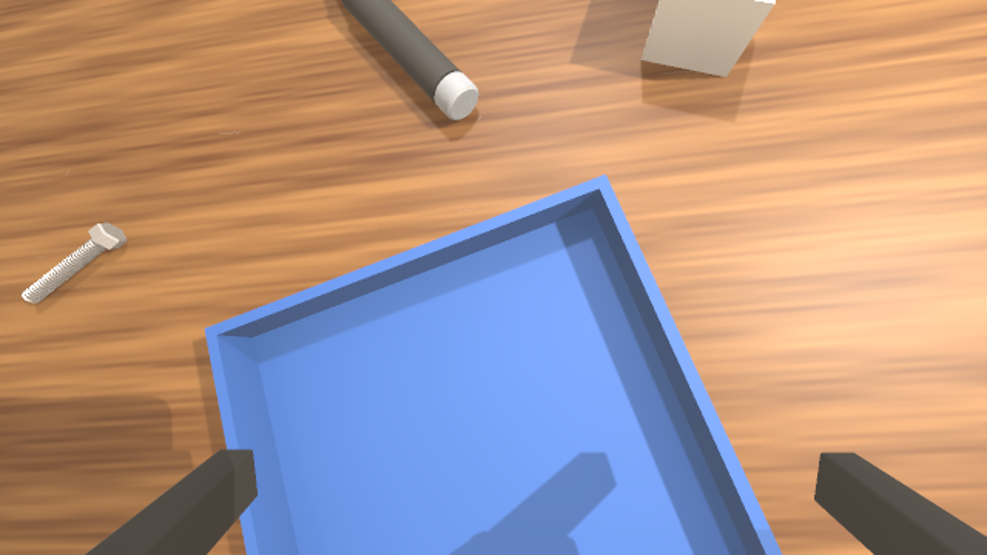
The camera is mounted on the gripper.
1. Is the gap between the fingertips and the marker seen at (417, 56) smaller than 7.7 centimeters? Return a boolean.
false
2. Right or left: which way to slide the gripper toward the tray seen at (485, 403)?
left
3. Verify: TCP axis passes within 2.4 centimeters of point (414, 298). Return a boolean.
false
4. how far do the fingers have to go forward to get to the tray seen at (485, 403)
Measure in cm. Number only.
5.2
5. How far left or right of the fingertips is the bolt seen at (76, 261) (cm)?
left: 17.2
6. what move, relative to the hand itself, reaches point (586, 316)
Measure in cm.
right: 2.2, then up: 1.6, then forward: 5.9
